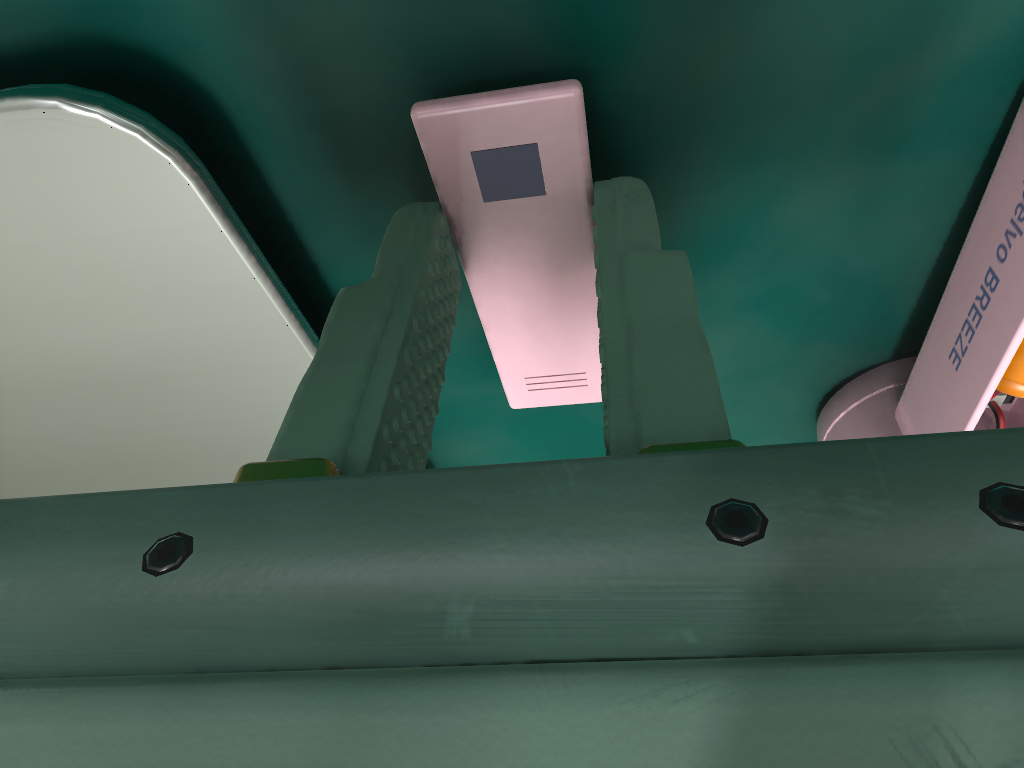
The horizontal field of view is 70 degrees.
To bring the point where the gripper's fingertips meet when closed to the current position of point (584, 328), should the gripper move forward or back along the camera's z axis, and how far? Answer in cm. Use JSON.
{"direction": "forward", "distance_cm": 2.4}

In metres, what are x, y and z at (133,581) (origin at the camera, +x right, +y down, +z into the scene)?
(-0.034, 0.018, 0.065)

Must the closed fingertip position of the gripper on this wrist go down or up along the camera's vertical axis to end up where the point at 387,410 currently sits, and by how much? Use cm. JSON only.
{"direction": "down", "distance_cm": 3.4}

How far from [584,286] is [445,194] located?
0.04 m

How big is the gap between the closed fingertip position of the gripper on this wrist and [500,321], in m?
0.03

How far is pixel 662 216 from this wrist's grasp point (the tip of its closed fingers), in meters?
0.03

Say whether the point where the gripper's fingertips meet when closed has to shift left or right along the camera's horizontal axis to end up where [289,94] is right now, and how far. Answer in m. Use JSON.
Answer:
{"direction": "left", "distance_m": 0.044}

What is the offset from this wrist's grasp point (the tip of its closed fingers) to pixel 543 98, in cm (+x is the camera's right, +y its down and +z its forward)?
(0.3, -1.7, -2.8)

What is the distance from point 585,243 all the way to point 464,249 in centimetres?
2.5

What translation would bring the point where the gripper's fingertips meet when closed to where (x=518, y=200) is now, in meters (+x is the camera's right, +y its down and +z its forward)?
(-0.001, -0.005, -0.009)

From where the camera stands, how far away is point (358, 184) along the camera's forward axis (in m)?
0.15

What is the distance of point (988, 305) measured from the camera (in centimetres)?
14.6

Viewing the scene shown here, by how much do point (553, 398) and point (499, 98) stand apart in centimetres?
9.5

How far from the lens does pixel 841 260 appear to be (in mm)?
172

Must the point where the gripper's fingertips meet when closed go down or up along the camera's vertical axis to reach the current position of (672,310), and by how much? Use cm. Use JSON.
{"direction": "down", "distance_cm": 2.0}

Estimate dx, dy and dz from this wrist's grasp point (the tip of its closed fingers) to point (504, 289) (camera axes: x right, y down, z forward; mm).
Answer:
(-4, 10, 13)

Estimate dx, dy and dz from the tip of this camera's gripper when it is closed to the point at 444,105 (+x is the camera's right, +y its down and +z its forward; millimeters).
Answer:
(-14, -17, -26)

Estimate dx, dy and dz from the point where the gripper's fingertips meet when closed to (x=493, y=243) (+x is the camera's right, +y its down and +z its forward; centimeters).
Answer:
(-0.6, 0.2, 0.0)

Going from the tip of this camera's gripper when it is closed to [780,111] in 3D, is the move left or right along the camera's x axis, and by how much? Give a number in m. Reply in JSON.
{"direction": "right", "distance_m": 0.048}

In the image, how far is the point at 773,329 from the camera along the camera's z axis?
0.639ft
